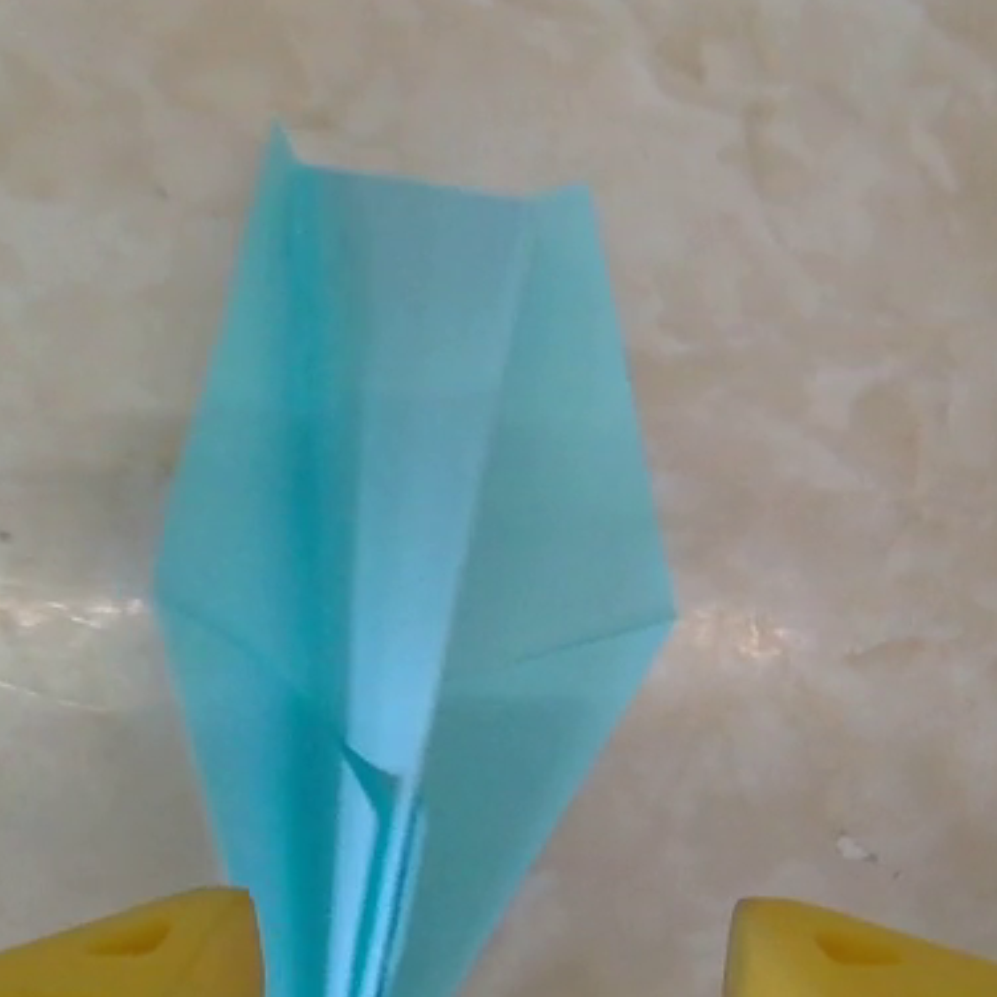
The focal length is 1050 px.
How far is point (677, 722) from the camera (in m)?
0.232
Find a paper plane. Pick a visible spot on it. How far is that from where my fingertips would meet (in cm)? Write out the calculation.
Where the fingertips would meet: pixel (495, 946), depth: about 9.4 cm
Paper plane: pixel (412, 584), depth: about 21.1 cm
Forward = object depth - fingertip depth = 21.1 - 9.4 = 11.7 cm
Right of the fingertips: about -1.6 cm
Down from the fingertips: about -3.0 cm
Distance = sqrt(forward^2 + right^2 + down^2) = sqrt(11.7^2 + (-1.6)^2 + (-3.0)^2) = 12.2 cm
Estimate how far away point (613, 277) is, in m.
0.229
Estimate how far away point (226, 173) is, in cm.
20.9
